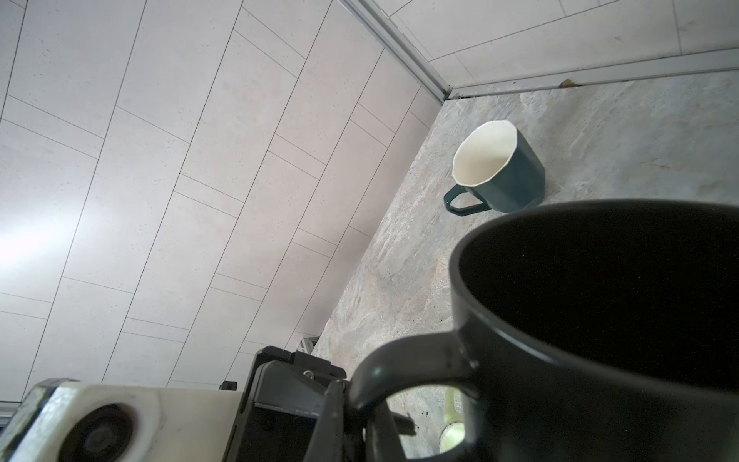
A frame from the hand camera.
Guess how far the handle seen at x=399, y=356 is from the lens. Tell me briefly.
From the viewpoint of this photo, the handle seen at x=399, y=356 is 7.2 centimeters away.

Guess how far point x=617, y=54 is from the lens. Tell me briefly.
From the viewpoint of this photo, point x=617, y=54 is 34.3 centimeters away.

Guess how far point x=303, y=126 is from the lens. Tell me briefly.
From the viewpoint of this photo, point x=303, y=126 is 57.3 centimeters away.

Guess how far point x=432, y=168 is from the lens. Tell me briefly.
From the viewpoint of this photo, point x=432, y=168 is 56.0 centimeters away.

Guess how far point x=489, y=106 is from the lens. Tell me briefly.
From the viewpoint of this photo, point x=489, y=106 is 48.8 centimeters away.

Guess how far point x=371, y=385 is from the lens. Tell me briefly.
From the viewpoint of this photo, point x=371, y=385 is 7.1 centimeters away.

